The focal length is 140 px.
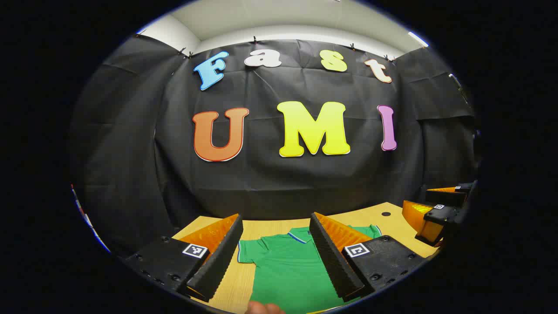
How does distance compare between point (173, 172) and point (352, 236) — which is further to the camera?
point (173, 172)

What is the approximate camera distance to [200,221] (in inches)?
20.88

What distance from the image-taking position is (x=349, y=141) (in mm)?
624

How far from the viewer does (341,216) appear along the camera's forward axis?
57.0 centimetres

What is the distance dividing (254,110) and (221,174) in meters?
0.38

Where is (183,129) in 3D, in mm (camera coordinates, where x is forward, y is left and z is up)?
(607, 504, 181)

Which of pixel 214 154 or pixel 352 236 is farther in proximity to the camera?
pixel 214 154

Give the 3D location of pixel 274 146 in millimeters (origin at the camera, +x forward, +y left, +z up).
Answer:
(625, 15, 68)

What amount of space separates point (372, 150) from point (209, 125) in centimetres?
85.7

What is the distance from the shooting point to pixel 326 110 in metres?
0.63

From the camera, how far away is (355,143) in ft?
2.03

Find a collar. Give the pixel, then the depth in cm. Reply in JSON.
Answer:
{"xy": [297, 235], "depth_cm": 44.7}

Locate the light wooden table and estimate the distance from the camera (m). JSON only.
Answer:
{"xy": [370, 215], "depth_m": 0.518}

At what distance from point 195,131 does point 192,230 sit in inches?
21.42

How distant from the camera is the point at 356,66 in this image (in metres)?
0.64

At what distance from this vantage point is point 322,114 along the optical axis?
0.63m

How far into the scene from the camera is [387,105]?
63.1 cm

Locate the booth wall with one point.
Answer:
(130, 152)

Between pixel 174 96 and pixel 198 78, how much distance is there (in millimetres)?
208
